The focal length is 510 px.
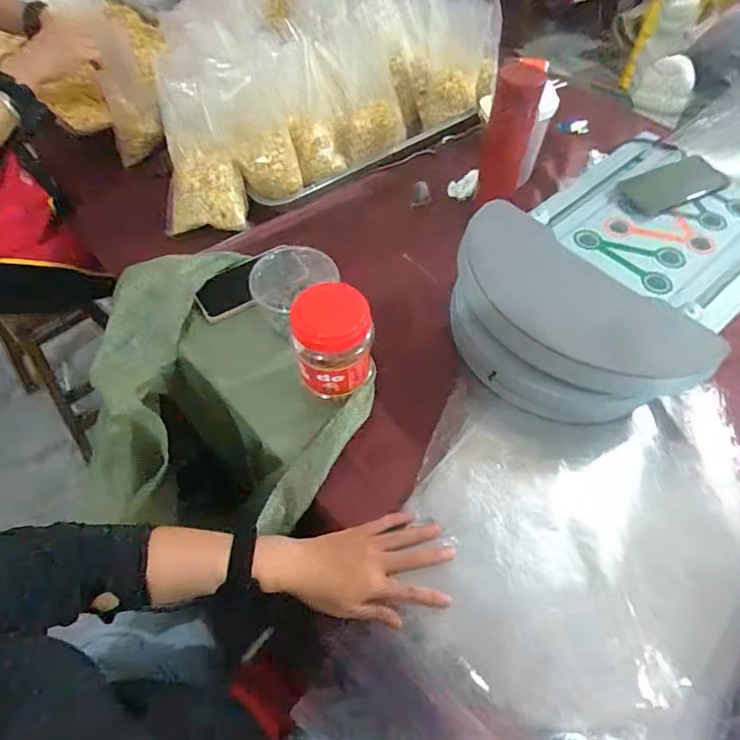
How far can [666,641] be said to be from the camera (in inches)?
18.21

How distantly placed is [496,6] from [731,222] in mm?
482

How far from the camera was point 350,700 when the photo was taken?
1.607 ft

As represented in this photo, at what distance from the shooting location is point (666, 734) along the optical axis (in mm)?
421

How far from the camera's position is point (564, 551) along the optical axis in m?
0.523

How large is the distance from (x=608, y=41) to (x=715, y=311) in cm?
203.2

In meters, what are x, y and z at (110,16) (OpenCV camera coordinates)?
(-0.559, -0.761, 1.092)

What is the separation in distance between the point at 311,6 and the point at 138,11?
0.466 metres

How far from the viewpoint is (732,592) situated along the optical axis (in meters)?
0.471

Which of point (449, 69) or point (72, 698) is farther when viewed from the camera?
point (449, 69)

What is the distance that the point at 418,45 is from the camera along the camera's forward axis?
852 millimetres

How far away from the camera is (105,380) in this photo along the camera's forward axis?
67.2cm

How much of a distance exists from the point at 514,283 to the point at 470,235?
0.297ft

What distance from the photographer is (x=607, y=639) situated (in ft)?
1.541

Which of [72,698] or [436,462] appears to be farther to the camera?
[436,462]

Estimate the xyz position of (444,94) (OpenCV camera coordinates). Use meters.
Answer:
(0.130, -0.481, 0.884)

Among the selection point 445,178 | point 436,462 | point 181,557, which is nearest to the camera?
point 181,557

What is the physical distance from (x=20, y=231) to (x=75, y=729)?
72.3 centimetres

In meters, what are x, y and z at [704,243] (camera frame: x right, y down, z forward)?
(0.450, -0.171, 0.682)

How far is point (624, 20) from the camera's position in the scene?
1.978 m

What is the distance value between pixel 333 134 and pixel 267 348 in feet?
1.273

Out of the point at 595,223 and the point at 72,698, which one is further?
the point at 595,223

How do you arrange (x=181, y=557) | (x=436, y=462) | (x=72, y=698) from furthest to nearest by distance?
(x=436, y=462), (x=181, y=557), (x=72, y=698)
